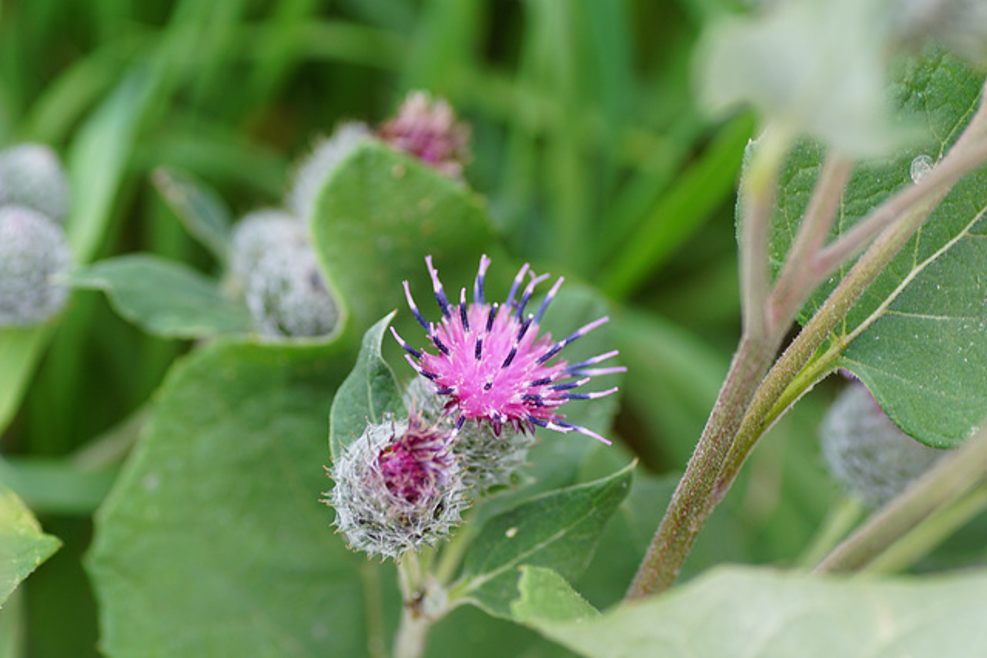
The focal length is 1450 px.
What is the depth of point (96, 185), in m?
0.303
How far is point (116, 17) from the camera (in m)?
0.352
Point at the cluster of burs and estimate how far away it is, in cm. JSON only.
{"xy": [289, 235], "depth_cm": 28.6}
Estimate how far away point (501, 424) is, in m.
0.201
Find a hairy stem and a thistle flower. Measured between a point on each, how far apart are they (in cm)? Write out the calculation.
Hairy stem: pixel (733, 389), depth ~ 17.9 cm
Thistle flower: pixel (503, 358), depth ~ 20.5 cm
Difference across the image ~ 2.8 cm
Depth difference = 20.5 - 17.9 = 2.6 cm
Distance = sqrt(difference across the image**2 + depth difference**2) = sqrt(2.8**2 + 2.6**2) = 3.8 cm
